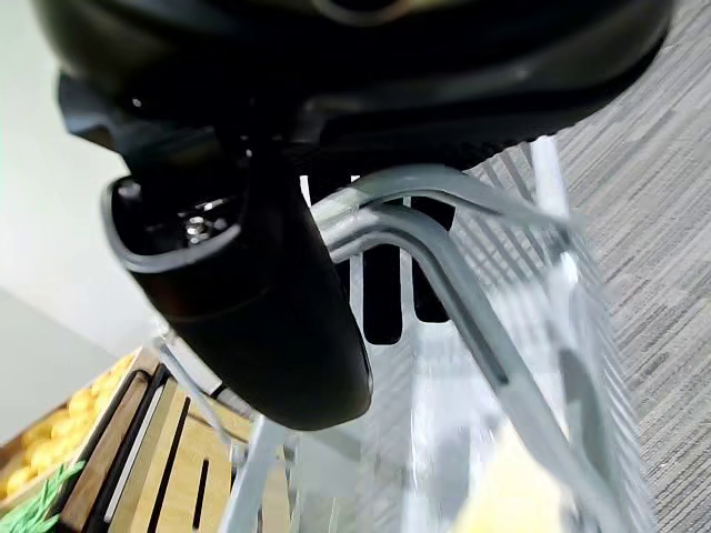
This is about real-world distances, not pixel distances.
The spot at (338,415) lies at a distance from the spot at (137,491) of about 32.5 inches.
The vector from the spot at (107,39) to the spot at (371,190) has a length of 2.2 inches.
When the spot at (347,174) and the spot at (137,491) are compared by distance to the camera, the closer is the spot at (347,174).
